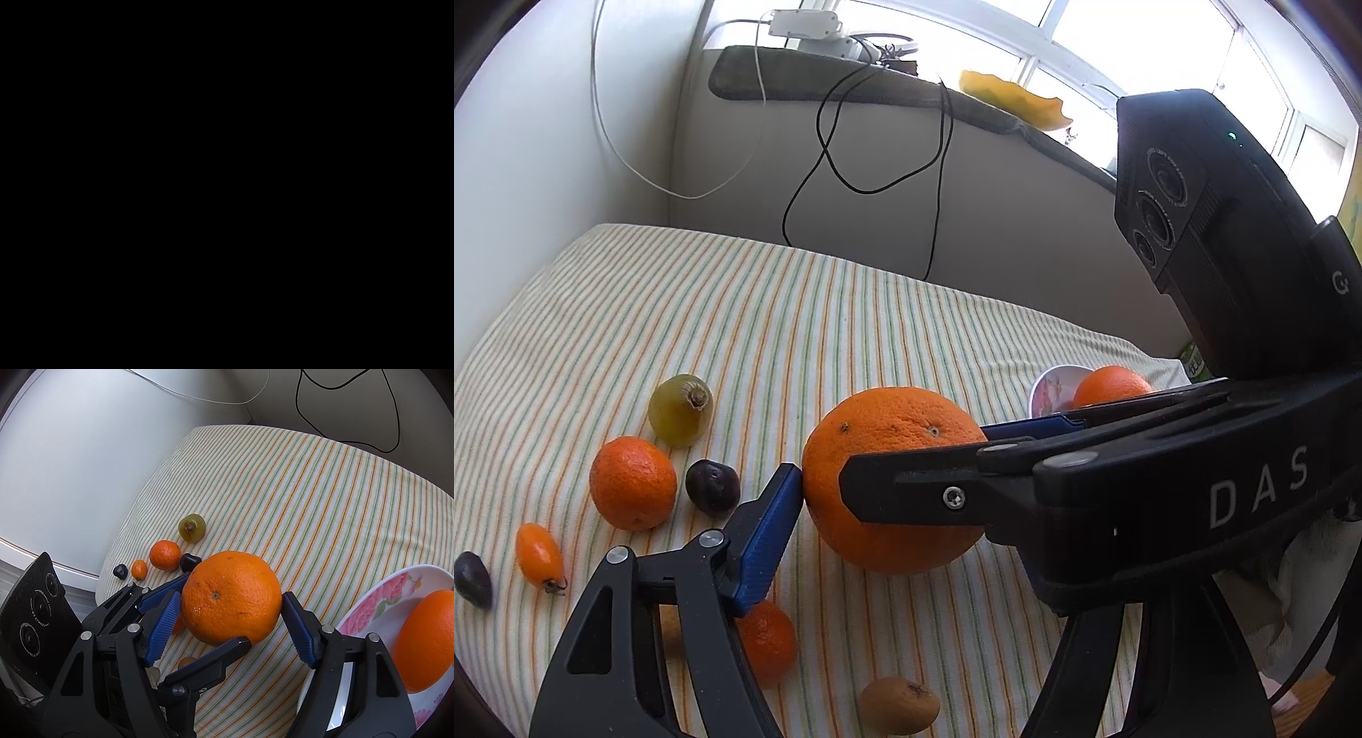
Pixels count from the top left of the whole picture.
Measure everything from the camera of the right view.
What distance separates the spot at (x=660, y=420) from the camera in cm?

12.8cm.

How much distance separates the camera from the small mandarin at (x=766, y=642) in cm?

7.9cm.

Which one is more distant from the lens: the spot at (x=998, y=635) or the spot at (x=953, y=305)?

The spot at (x=953, y=305).

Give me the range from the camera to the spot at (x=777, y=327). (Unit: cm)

21.4cm.

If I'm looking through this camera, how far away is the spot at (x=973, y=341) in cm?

27.7cm.

